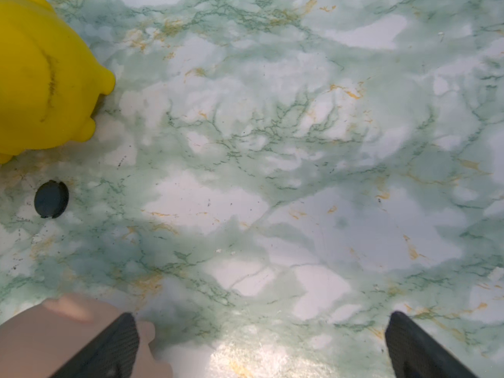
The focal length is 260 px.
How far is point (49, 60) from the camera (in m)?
0.199
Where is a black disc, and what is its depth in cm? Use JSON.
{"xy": [53, 194], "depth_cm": 25.0}
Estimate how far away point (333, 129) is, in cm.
21.2
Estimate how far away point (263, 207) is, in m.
0.212
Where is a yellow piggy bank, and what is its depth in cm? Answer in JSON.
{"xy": [17, 79], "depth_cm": 18.6}
